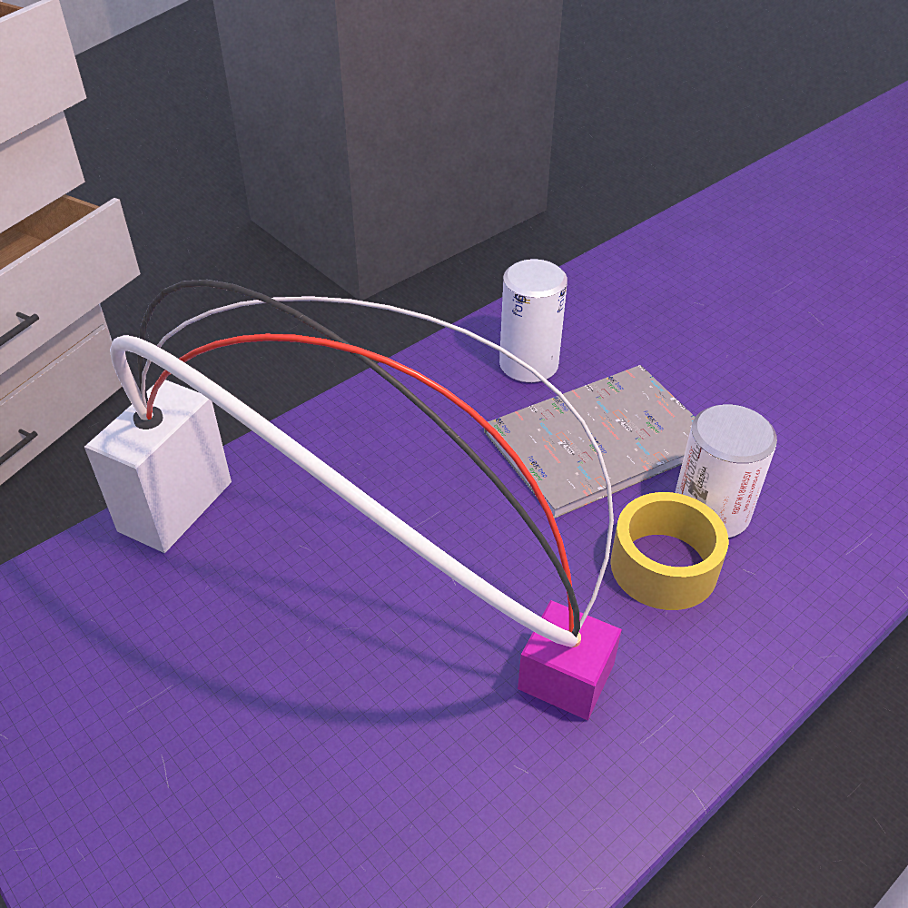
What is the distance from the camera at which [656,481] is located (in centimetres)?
94.1

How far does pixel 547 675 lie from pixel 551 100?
1.830m

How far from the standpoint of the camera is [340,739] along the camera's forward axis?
0.745m

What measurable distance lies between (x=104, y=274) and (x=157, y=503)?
0.925 m

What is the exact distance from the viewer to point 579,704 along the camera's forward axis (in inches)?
29.33

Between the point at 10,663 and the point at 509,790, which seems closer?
the point at 509,790

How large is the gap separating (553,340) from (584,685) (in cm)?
41.2

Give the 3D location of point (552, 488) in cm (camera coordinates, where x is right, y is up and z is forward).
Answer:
(9.5, -3.4, 91.5)

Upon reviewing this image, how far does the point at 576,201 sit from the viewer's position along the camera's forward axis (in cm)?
251.3

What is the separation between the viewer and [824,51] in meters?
3.196

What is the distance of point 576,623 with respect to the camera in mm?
717

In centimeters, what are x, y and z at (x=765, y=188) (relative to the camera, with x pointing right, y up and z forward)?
(44.2, 37.6, 134.1)

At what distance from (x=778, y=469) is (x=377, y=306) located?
18.90 inches

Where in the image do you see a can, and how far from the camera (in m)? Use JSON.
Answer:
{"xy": [727, 462], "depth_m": 0.815}

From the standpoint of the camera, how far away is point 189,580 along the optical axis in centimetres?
85.4

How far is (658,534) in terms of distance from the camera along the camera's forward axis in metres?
0.893

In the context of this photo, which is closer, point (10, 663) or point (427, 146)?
point (10, 663)

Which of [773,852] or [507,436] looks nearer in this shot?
[507,436]
